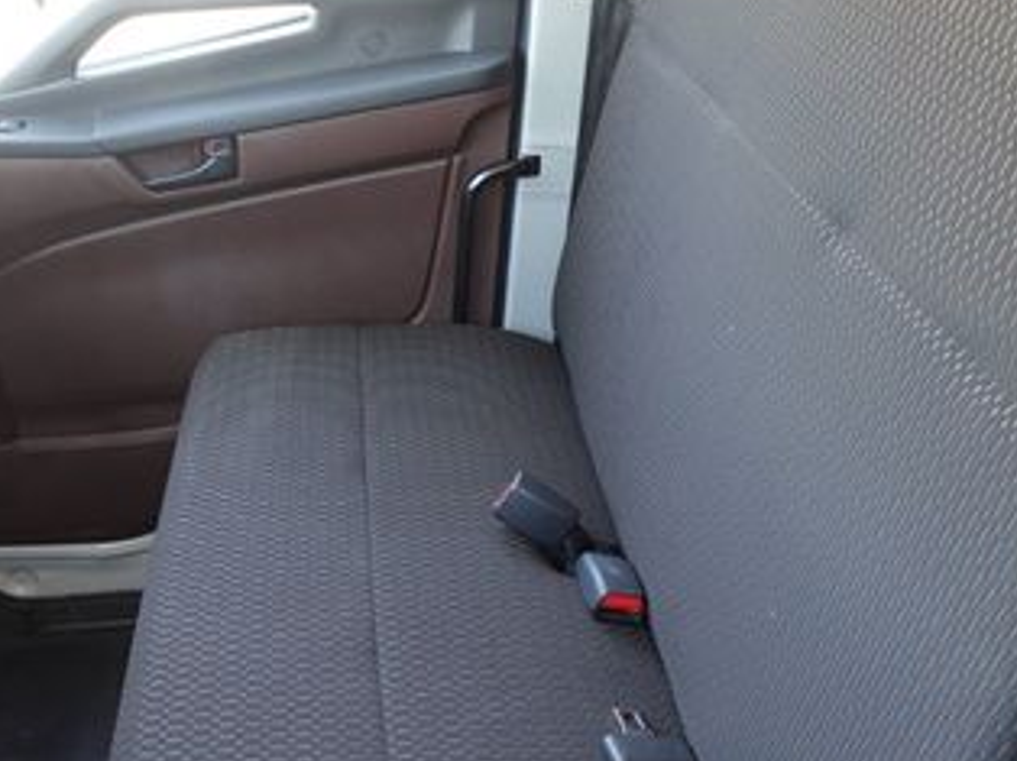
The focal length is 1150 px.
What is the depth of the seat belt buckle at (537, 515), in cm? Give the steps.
Edges: (503, 487), (584, 553)
Real size ~ 10.5 cm
Size in the image = sqrt((584 - 503)**2 + (553 - 487)**2) = 104 px
Depth = focal length * real size / size in the image = 1150 * 10.5 / 104 = 116.1 cm
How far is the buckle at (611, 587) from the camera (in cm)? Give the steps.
Edges: (611, 552), (611, 622)
Real size ~ 6.6 cm
Size in the image = 622 - 552 = 70 px
Depth = focal length * real size / size in the image = 1150 * 6.6 / 70 = 108.4 cm
